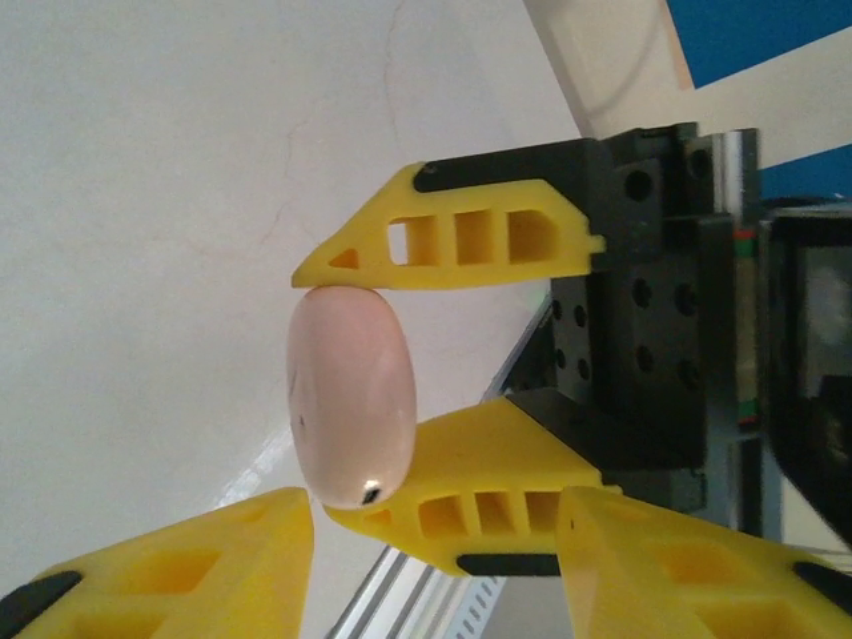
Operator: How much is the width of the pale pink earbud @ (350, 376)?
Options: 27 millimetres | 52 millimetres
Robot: 27 millimetres
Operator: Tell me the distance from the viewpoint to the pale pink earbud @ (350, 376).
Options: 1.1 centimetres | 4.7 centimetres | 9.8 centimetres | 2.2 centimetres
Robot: 9.8 centimetres
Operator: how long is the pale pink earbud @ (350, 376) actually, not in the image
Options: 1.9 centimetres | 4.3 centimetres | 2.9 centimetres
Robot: 4.3 centimetres
